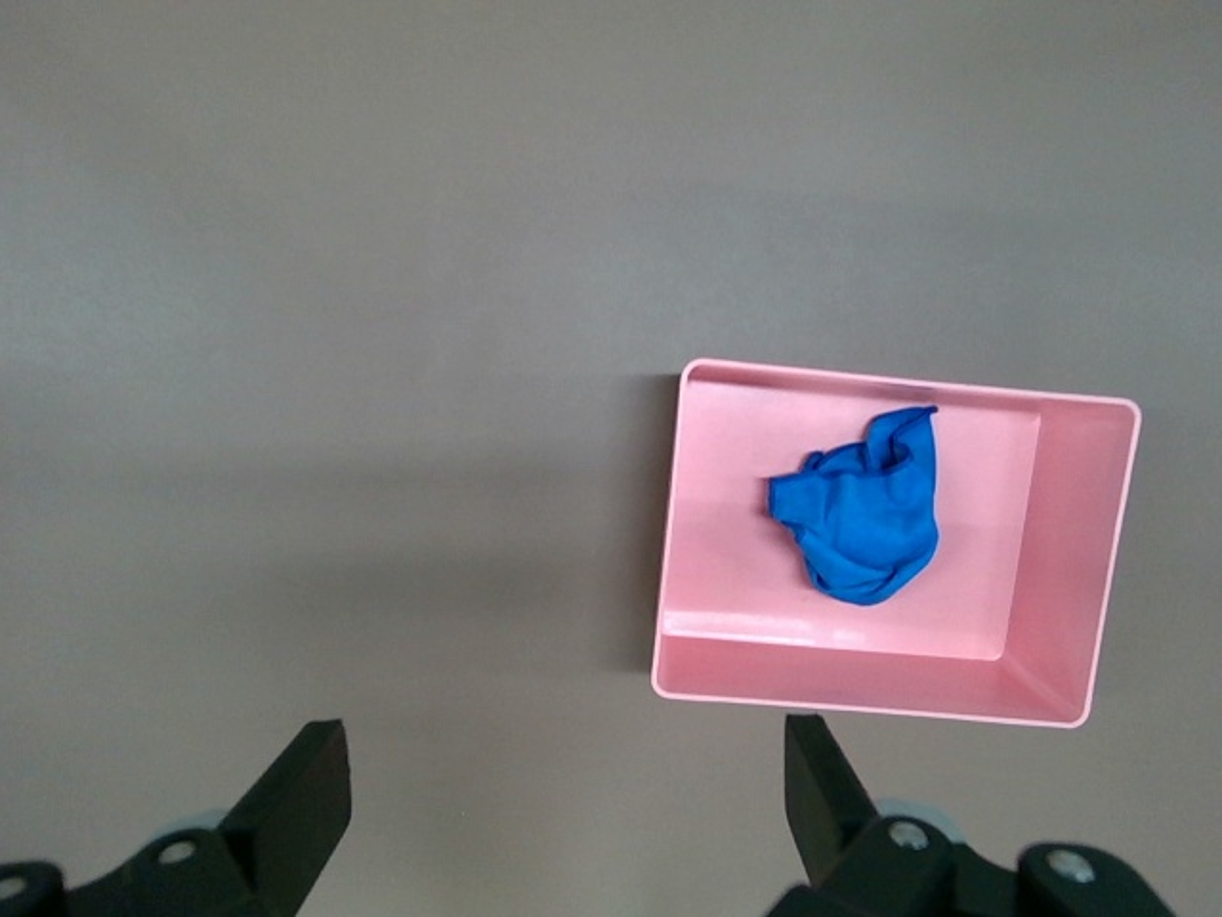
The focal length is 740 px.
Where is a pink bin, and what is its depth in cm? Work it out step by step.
Location: (860, 673)
Edges: (666, 526), (1113, 569)
Size in pixels = √((1113 - 666)² + (569 - 526)²) = 449 px
Real size ≈ 33.1 cm
Distance = focal length · real size / size in pixels = 740 · 33.1 / 449 = 54.6 cm
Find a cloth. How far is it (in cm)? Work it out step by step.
Location: (863, 507)
Edges: (842, 447), (920, 572)
Size in pixels = √((920 - 842)² + (572 - 447)²) = 147 px
Real size ≈ 11.5 cm
Distance = focal length · real size / size in pixels = 740 · 11.5 / 147 = 57.9 cm
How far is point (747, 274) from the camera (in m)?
0.594
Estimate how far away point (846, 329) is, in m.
0.601
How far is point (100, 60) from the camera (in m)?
0.570
